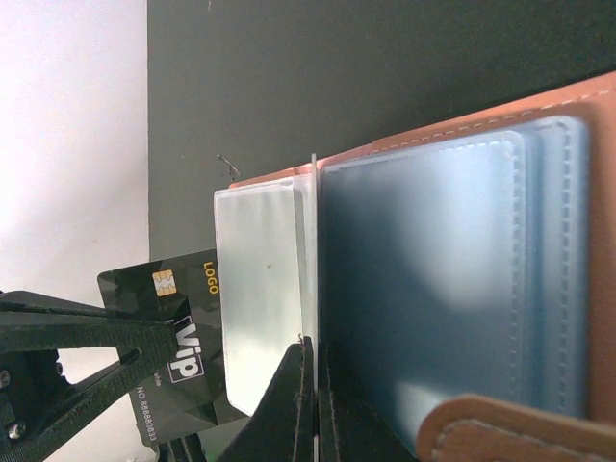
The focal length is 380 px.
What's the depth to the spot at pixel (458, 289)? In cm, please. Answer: Around 7.2 cm.
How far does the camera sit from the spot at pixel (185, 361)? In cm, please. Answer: Around 17.2 cm.
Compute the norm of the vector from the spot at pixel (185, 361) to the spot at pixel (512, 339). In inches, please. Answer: Around 5.8 in.
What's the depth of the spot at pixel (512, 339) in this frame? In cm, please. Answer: Around 6.5 cm.
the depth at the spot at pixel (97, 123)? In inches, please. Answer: Around 19.4 in.
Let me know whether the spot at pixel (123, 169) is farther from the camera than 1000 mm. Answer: Nope.
